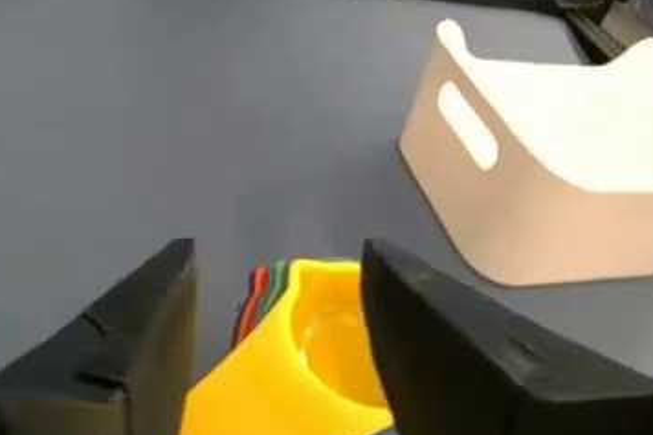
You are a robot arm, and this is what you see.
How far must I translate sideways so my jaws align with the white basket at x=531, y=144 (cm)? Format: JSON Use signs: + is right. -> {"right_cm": 12.0}
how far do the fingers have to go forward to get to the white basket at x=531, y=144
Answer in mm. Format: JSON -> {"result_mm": 158}
